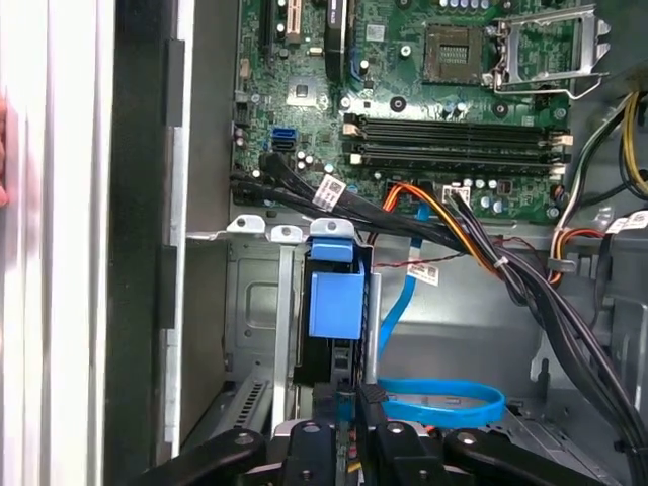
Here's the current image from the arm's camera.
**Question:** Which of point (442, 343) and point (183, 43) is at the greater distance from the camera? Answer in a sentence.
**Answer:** I think point (442, 343).

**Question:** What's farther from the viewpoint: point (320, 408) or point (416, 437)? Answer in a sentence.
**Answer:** The farther one is point (320, 408).

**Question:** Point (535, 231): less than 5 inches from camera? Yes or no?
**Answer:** No

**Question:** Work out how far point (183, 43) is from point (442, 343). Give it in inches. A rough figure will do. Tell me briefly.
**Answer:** About 11 inches, straight-line.

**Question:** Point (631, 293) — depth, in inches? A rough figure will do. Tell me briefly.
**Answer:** About 9 inches from the camera.

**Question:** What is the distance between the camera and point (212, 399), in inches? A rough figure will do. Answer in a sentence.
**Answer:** Point (212, 399) sits about 11 inches away.

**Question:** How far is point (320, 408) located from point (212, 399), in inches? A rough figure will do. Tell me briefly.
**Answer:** Just about 6 inches.

